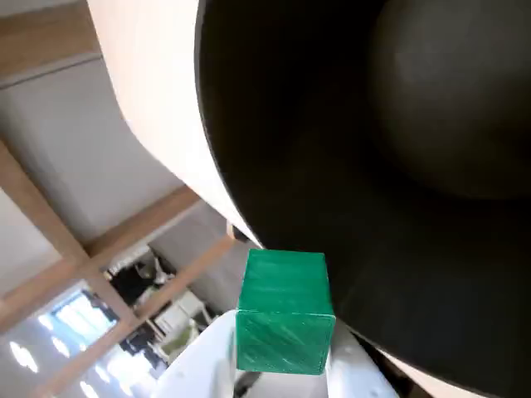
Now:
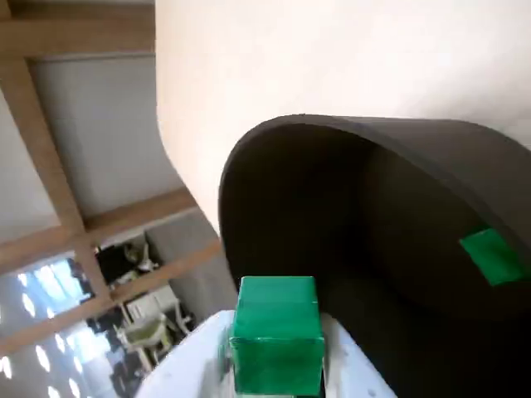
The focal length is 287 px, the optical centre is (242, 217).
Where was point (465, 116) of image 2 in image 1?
out of view
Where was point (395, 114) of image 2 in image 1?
out of view
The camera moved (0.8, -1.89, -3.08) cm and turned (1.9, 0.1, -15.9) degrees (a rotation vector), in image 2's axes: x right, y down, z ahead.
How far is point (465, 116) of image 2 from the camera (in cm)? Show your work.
In image 1: out of view, so can't triangulate
Depth ≈ 11.9 cm
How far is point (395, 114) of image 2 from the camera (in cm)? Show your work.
In image 1: out of view, so can't triangulate
Depth ≈ 14.1 cm
